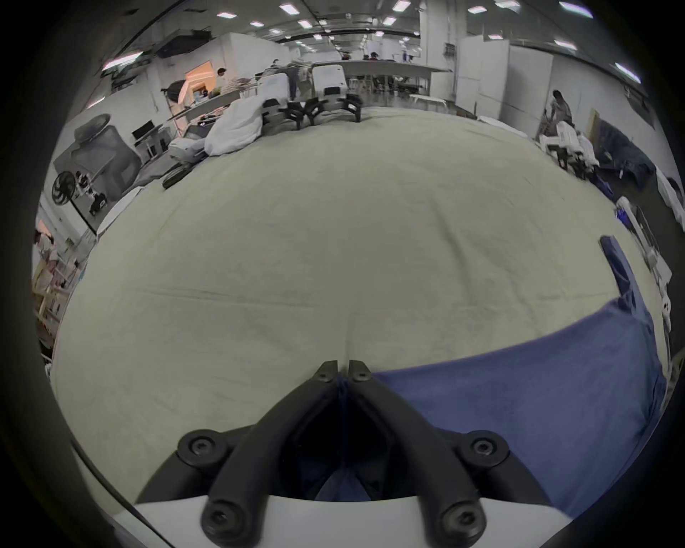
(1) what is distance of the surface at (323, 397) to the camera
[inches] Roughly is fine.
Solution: 3
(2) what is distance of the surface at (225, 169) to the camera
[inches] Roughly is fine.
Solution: 12
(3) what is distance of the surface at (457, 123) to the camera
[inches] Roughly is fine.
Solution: 17
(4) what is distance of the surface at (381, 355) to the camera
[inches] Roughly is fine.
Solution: 4
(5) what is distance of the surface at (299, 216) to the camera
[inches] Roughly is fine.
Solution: 7
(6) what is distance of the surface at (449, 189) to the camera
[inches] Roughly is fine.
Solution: 8
